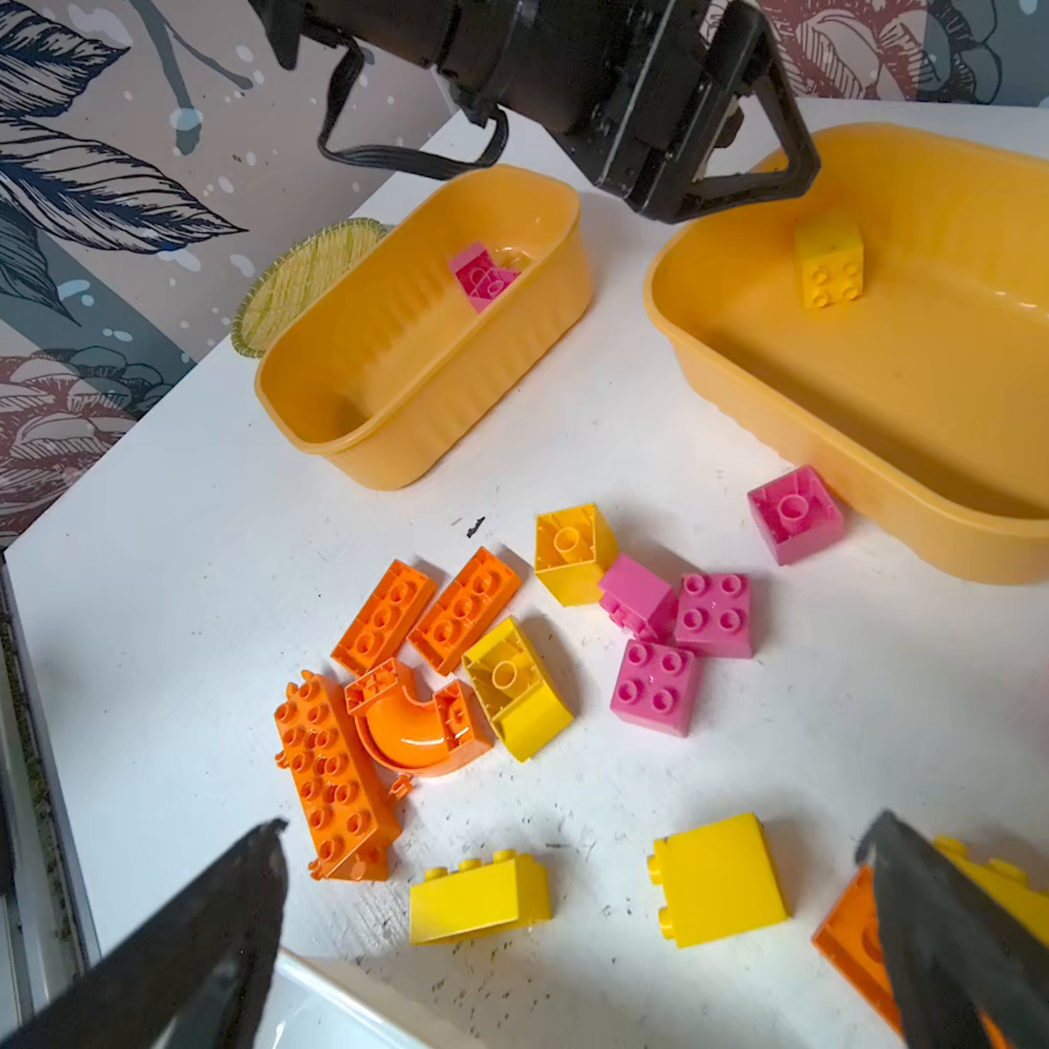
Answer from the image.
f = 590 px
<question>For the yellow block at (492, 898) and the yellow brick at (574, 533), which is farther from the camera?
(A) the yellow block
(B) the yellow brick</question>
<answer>B</answer>
